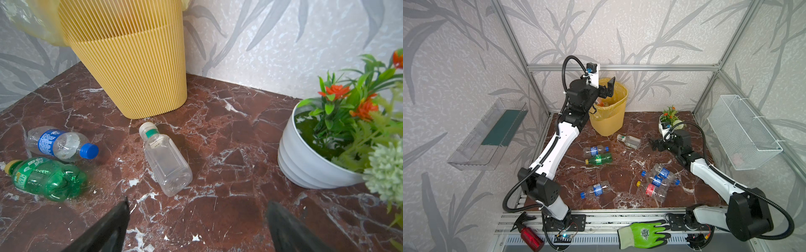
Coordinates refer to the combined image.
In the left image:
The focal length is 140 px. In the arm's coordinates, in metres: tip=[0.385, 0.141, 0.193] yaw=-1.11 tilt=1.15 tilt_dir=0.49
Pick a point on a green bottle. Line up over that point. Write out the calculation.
Green bottle: pixel (48, 176)
Spot straight below the gripper: (202, 233)
Error right in the picture ≈ -0.269 m
Error up in the picture ≈ 0.077 m
Picture right, in the arm's axes = (cos(yaw), sin(yaw)) = (cos(-1.11), sin(-1.11)) = (0.445, -0.896)
Picture up, in the arm's axes = (-sin(yaw), cos(yaw)) = (0.896, 0.445)
Move = error right × picture right + error up × picture up = -0.269 × (0.445, -0.896) + 0.077 × (0.896, 0.445) = (-0.051, 0.275) m
Goal = tip + move = (0.385, 0.141) + (-0.051, 0.275) = (0.334, 0.416) m
Distance to move = √((-0.051)² + 0.275²) = 0.280 m
Already lined up (within 0.02 m)? 0.280 ≥ 0.02, so no
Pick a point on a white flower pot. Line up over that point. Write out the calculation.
White flower pot: pixel (306, 157)
Spot straight below the gripper: (202, 233)
Error right in the picture ≈ 0.151 m
Error up in the picture ≈ 0.072 m
Picture right, in the arm's axes = (cos(yaw), sin(yaw)) = (cos(-1.11), sin(-1.11)) = (0.445, -0.896)
Picture up, in the arm's axes = (-sin(yaw), cos(yaw)) = (0.896, 0.445)
Move = error right × picture right + error up × picture up = 0.151 × (0.445, -0.896) + 0.072 × (0.896, 0.445) = (0.132, -0.103) m
Goal = tip + move = (0.385, 0.141) + (0.132, -0.103) = (0.517, 0.038) m
Distance to move = √(0.132² + (-0.103)²) = 0.167 m
Already lined up (within 0.02 m)? 0.167 ≥ 0.02, so no
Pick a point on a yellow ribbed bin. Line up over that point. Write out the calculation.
Yellow ribbed bin: pixel (130, 55)
Spot straight below the gripper: (202, 233)
Error right in the picture ≈ -0.114 m
Error up in the picture ≈ 0.235 m
Picture right, in the arm's axes = (cos(yaw), sin(yaw)) = (cos(-1.11), sin(-1.11)) = (0.445, -0.896)
Picture up, in the arm's axes = (-sin(yaw), cos(yaw)) = (0.896, 0.445)
Move = error right × picture right + error up × picture up = -0.114 × (0.445, -0.896) + 0.235 × (0.896, 0.445) = (0.160, 0.207) m
Goal = tip + move = (0.385, 0.141) + (0.160, 0.207) = (0.545, 0.348) m
Distance to move = √(0.160² + 0.207²) = 0.262 m
Already lined up (within 0.02 m)? 0.262 ≥ 0.02, so no
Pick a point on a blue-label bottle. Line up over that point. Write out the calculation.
Blue-label bottle: pixel (59, 144)
Spot straight below the gripper: (202, 233)
Error right in the picture ≈ -0.290 m
Error up in the picture ≈ 0.143 m
Picture right, in the arm's axes = (cos(yaw), sin(yaw)) = (cos(-1.11), sin(-1.11)) = (0.445, -0.896)
Picture up, in the arm's axes = (-sin(yaw), cos(yaw)) = (0.896, 0.445)
Move = error right × picture right + error up × picture up = -0.290 × (0.445, -0.896) + 0.143 × (0.896, 0.445) = (-0.001, 0.323) m
Goal = tip + move = (0.385, 0.141) + (-0.001, 0.323) = (0.384, 0.464) m
Distance to move = √((-0.001)² + 0.323²) = 0.323 m
Already lined up (within 0.02 m)? 0.323 ≥ 0.02, so no
